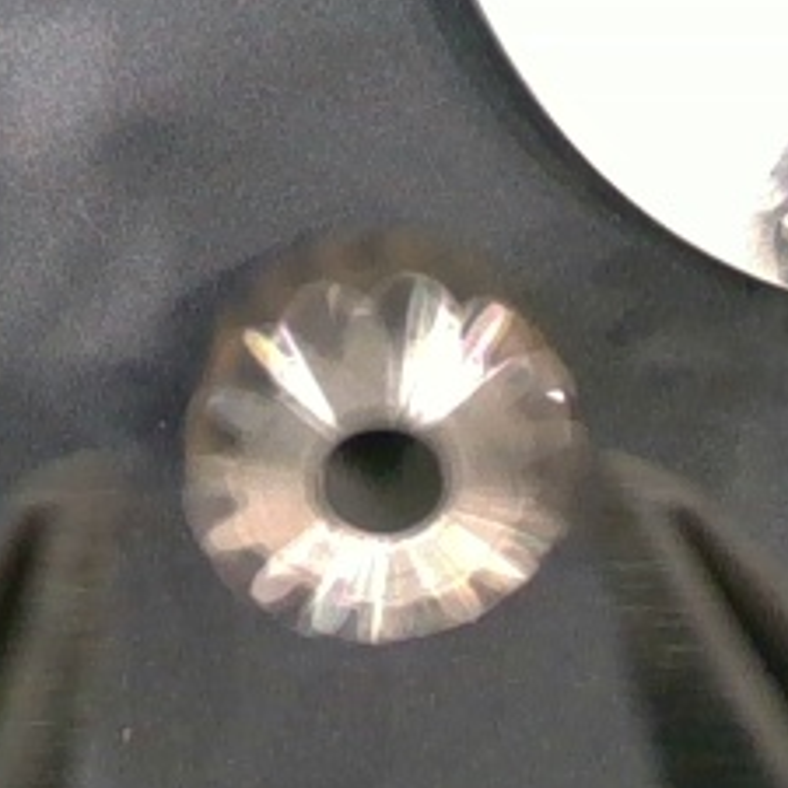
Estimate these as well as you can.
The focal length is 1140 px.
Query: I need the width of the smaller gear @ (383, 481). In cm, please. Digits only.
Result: 3.9
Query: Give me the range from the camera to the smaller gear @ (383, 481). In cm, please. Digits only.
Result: 11.5
